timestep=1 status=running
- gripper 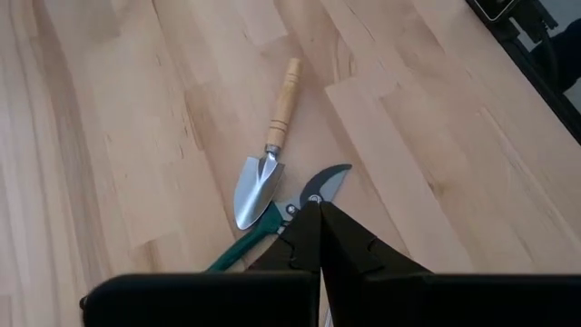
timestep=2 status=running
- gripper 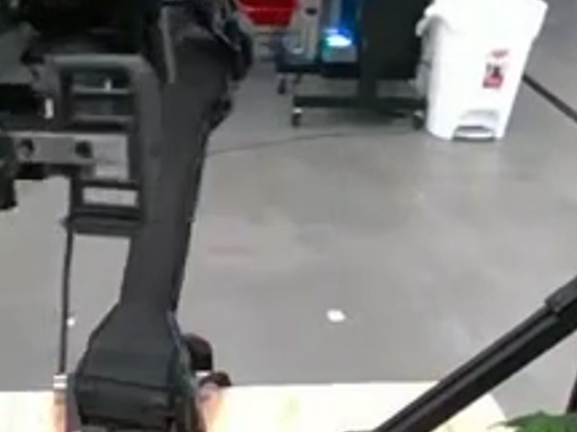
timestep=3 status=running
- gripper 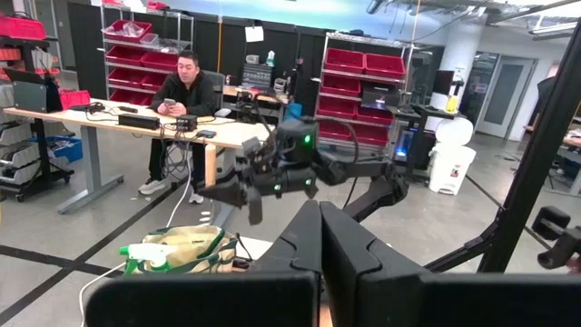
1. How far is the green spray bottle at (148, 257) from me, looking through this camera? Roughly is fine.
52cm
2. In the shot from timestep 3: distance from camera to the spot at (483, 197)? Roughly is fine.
379cm
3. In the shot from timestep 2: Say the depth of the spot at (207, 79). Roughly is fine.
66cm
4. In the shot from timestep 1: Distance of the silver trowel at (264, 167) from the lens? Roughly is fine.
28cm
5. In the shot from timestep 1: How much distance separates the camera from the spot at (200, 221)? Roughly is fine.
27cm
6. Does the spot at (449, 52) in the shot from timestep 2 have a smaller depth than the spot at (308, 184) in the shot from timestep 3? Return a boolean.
False
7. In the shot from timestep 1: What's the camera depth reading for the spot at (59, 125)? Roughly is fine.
31cm
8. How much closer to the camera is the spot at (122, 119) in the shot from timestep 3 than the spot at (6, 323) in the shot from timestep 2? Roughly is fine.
45cm
